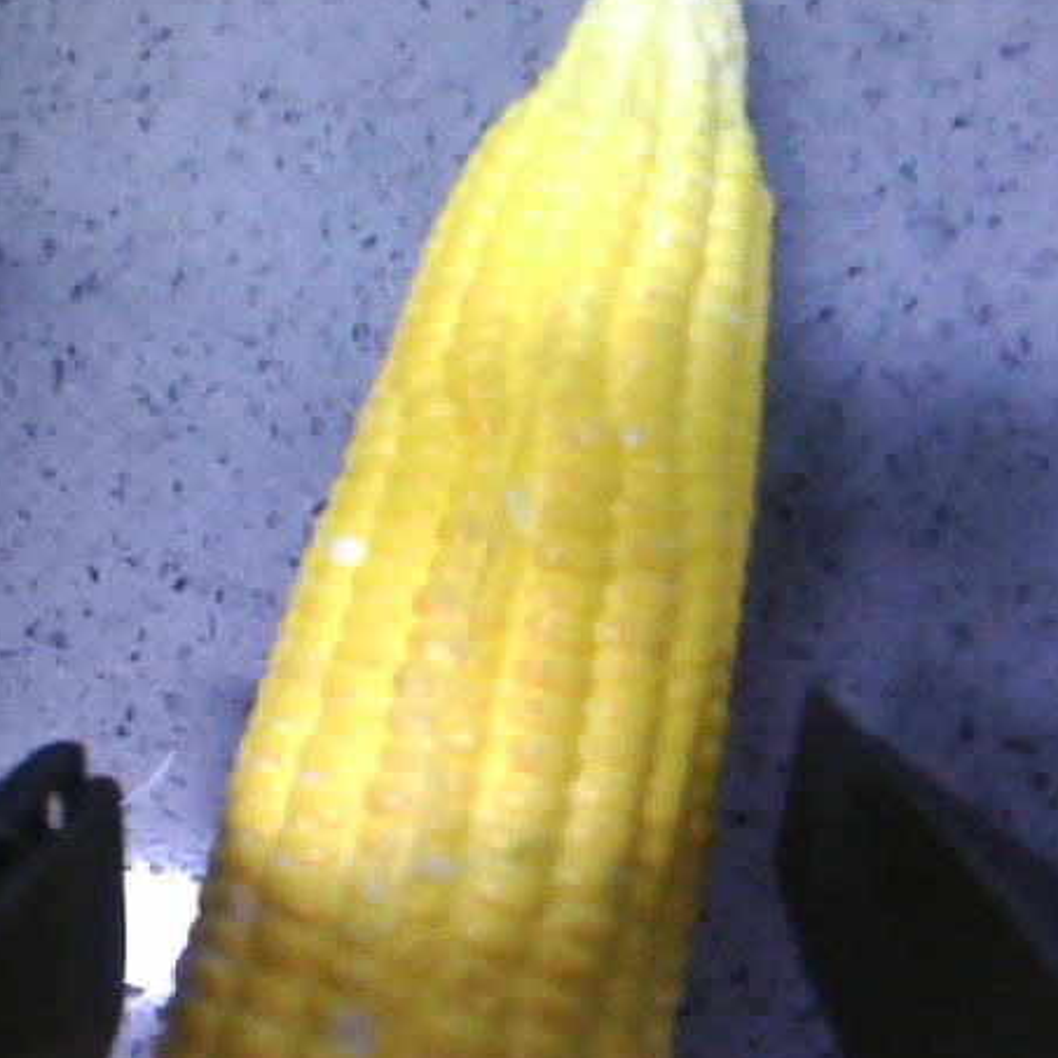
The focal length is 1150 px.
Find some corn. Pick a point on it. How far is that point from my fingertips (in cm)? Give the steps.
Where the fingertips would meet: at (452, 818), depth ≈ 11.7 cm
Corn: at (455, 881), depth ≈ 10.4 cm
Ahead = object depth - fingertip depth = 10.4 - 11.7 = -1.3 cm
Right of the fingertips ≈ 0.0 cm
Down from the fingertips ≈ 0.2 cm
Total distance = sqrt(ahead^2 + right^2 + down^2) = sqrt((-1.3)^2 + 0.0^2 + 0.2^2) = 1.3 cm
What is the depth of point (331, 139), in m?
0.174
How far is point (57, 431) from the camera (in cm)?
16.9
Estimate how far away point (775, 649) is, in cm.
14.9
